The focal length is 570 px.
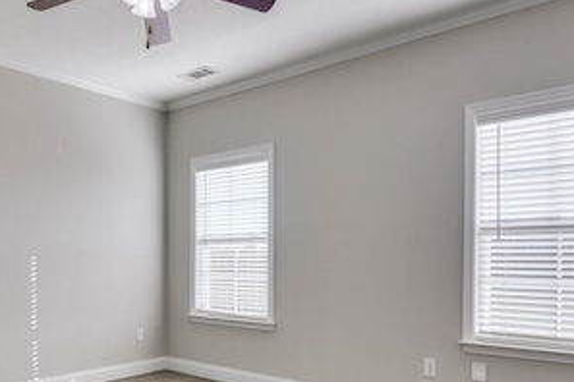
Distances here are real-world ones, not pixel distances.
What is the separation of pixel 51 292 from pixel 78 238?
0.54 meters

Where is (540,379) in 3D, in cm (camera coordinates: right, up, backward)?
(146, -112, -344)

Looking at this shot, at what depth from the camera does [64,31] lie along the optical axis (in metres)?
3.93

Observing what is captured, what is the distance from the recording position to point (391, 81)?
428 cm

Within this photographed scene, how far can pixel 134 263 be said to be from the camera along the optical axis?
17.3ft

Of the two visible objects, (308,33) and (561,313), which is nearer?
(561,313)

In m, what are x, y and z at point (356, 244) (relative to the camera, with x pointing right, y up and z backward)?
(0.49, -0.41, -4.32)

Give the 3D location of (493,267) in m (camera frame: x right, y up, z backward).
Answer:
(1.25, -0.50, -3.70)

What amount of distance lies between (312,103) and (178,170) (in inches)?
63.2

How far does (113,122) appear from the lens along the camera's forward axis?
523cm

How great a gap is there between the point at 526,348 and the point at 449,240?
81cm

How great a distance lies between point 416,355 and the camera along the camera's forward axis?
3.92 m

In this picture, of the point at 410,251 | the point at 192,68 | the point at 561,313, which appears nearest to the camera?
the point at 561,313

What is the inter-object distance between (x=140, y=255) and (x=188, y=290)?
577mm

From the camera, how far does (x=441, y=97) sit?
13.2 feet

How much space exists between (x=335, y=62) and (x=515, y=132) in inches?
57.4

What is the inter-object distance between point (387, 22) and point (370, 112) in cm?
62

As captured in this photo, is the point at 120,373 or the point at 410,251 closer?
the point at 410,251

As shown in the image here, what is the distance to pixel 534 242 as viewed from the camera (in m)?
3.56

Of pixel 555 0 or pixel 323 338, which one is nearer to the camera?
pixel 555 0

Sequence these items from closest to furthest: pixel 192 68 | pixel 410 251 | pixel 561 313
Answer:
pixel 561 313 < pixel 410 251 < pixel 192 68

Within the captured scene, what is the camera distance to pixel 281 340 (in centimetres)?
465

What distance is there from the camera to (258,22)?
3.95 meters
